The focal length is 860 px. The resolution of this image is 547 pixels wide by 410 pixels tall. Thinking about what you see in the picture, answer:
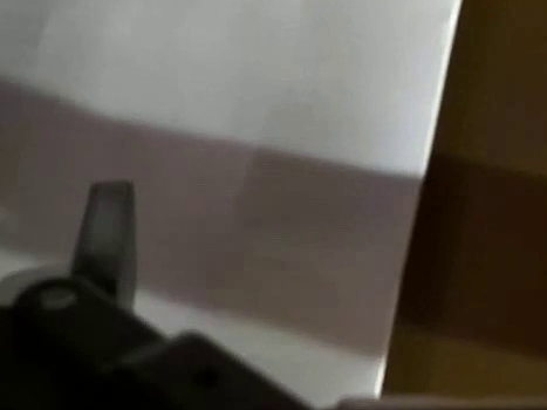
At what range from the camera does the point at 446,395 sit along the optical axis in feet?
0.539

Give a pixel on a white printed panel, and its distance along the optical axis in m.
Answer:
[207, 2], 0.190 m

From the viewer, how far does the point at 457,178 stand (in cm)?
16.6

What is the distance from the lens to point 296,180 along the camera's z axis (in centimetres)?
17.6

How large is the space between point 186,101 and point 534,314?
3.32 inches

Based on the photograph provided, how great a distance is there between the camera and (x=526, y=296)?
158 mm

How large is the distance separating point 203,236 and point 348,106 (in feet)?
0.138

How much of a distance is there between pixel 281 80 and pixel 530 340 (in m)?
0.070

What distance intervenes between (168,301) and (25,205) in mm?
49

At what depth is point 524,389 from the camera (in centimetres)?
15.8

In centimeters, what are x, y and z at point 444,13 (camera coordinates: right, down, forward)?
(3.3, -3.7, 16.6)

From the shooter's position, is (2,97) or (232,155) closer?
(232,155)

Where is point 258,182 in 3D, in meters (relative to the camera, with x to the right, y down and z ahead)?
(-0.003, -0.005, 0.180)

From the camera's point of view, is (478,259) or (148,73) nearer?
(478,259)

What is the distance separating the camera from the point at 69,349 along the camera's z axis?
104mm

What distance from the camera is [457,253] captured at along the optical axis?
0.541 feet

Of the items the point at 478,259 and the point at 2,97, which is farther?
the point at 2,97

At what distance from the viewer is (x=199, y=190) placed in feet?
0.612
